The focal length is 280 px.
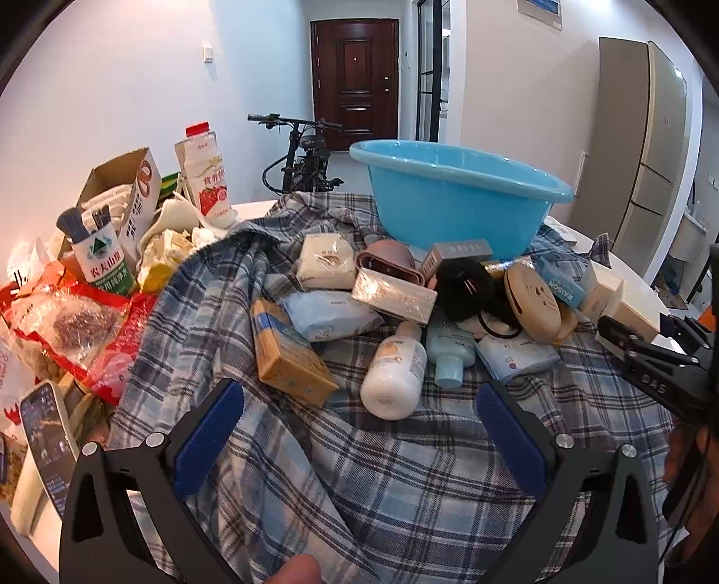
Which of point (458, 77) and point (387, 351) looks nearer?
point (387, 351)

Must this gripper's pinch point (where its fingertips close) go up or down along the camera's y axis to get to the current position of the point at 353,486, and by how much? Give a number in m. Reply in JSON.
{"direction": "down", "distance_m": 0.077}

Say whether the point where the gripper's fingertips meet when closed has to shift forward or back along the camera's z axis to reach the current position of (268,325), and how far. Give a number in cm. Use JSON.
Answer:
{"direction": "forward", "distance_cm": 4.7}

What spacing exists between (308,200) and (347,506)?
1.381 ft

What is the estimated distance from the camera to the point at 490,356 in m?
0.195

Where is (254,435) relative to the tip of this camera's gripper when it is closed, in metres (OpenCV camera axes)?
(-0.061, 0.045, 0.011)

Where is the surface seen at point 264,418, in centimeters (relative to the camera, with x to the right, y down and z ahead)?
(-5.8, 7.4, 15.5)

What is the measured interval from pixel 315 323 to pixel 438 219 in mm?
162

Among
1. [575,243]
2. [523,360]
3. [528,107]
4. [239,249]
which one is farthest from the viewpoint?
[528,107]

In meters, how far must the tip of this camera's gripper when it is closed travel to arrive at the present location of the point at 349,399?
0.078

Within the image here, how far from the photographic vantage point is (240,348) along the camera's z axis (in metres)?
0.182

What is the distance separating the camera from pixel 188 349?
8.03 inches

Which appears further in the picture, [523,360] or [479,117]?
[479,117]

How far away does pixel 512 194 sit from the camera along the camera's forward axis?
19.8 cm

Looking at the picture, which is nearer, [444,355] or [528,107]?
[444,355]

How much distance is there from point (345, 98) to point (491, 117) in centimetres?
275.3

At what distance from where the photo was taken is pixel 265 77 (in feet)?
4.663

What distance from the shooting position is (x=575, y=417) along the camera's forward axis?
167mm

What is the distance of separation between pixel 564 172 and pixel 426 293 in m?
1.879

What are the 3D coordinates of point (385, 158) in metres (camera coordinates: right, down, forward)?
(0.026, -0.135, 0.236)

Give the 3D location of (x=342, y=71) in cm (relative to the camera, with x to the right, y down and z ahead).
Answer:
(-21.2, -307.7, 275.4)

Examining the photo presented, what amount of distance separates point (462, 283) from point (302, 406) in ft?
0.485

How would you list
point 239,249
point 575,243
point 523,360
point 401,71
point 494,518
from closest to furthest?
point 494,518
point 523,360
point 239,249
point 575,243
point 401,71

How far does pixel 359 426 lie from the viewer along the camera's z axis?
18.3cm

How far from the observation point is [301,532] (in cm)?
11.6

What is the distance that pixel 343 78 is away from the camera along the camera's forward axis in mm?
2832

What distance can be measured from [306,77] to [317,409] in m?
3.709
